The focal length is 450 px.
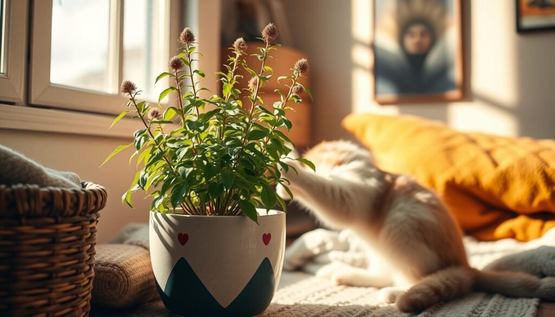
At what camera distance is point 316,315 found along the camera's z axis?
892 millimetres

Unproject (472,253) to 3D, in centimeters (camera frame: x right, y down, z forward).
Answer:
(59, 29, 136)

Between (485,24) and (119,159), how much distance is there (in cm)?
155

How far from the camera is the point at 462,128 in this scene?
193 cm

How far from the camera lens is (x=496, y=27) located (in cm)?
187

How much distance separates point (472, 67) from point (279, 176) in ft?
4.69

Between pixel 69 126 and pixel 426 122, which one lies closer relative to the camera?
pixel 69 126

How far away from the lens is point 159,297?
0.99 m

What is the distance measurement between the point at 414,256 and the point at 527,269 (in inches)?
11.7

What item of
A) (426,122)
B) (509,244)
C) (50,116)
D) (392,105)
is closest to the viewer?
(50,116)

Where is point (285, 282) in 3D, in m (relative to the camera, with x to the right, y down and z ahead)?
(0.02, 0.33, 1.22)

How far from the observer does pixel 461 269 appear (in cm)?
105

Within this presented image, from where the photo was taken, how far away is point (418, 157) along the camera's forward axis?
152 cm

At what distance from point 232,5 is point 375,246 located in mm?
1339

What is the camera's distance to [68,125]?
1116mm

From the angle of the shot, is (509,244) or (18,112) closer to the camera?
(18,112)

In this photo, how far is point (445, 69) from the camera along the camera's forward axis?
1930 millimetres

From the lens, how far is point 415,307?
2.98 feet

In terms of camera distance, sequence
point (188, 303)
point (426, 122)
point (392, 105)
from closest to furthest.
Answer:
point (188, 303) → point (426, 122) → point (392, 105)

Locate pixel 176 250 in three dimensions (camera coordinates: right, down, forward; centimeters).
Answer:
(-17, 15, 76)

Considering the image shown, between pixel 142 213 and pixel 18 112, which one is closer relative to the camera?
pixel 18 112

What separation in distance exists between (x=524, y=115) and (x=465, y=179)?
1.96ft

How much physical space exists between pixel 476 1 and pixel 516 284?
4.34 feet
